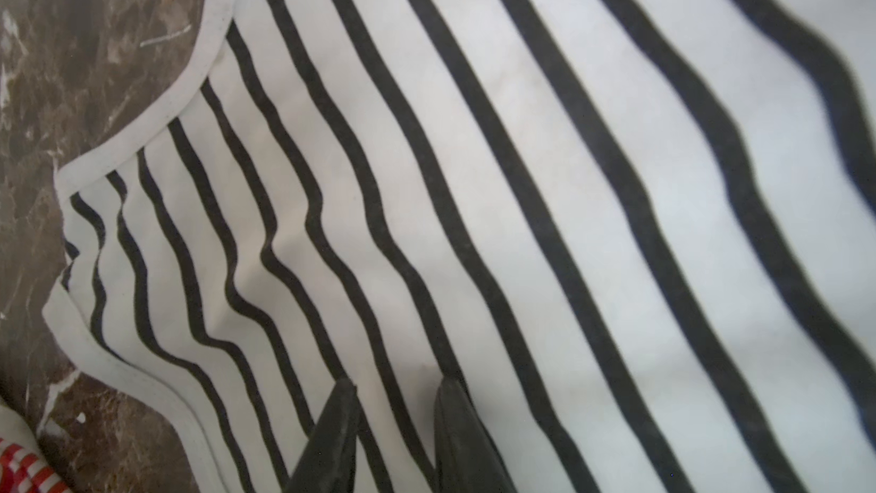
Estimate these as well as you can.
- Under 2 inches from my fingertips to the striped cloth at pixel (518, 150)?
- No.
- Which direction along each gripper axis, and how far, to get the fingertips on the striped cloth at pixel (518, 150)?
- Right: 1.2 inches; up: 2.3 inches; forward: 0.8 inches.
